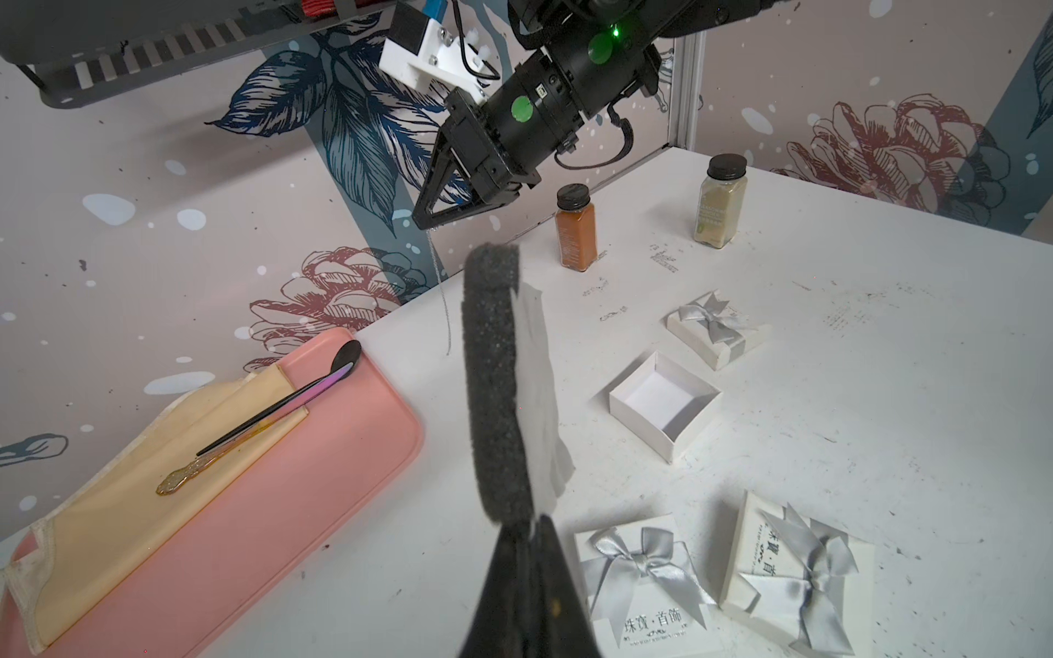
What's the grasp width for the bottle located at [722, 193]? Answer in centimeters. It's about 5.1 centimeters across.
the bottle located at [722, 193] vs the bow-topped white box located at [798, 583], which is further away My answer is the bottle.
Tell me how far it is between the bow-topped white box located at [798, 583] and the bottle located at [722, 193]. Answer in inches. Approximately 15.4 inches.
